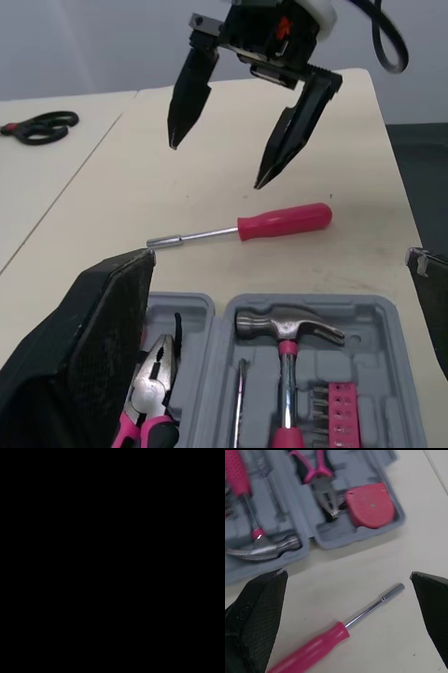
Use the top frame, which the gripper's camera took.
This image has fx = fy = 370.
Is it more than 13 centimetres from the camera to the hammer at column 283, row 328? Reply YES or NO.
YES.
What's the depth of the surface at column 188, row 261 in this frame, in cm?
33.6 centimetres.
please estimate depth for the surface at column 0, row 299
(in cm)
35.3 centimetres.
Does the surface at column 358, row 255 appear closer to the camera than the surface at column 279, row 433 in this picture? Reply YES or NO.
NO.
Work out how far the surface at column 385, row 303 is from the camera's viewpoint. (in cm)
24.1 centimetres.
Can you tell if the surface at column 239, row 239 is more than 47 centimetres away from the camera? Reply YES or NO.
NO.
